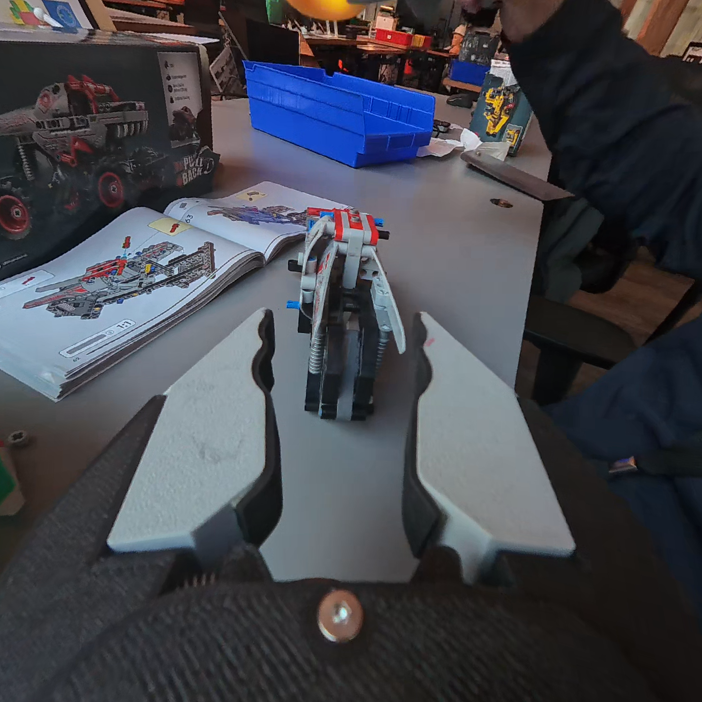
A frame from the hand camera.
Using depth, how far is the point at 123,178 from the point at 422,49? 5753 mm
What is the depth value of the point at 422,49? 4721 mm
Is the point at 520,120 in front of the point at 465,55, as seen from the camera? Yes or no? yes
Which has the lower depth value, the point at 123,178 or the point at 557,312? the point at 123,178
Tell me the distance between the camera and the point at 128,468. 73 mm
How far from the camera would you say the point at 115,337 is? 241 mm
